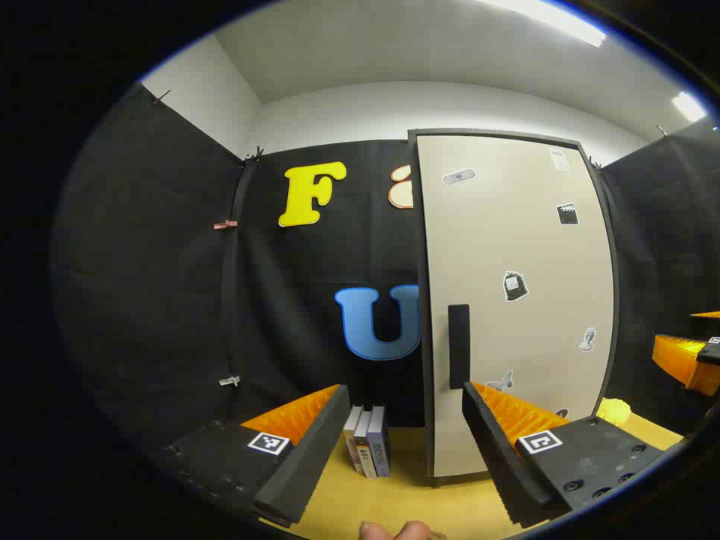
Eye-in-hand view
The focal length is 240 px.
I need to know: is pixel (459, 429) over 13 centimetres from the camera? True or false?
true
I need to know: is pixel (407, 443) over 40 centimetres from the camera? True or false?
true
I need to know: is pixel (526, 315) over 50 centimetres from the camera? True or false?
false
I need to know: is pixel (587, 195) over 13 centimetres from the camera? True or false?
true
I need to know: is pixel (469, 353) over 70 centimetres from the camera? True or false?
false
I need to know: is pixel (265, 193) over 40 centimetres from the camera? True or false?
true
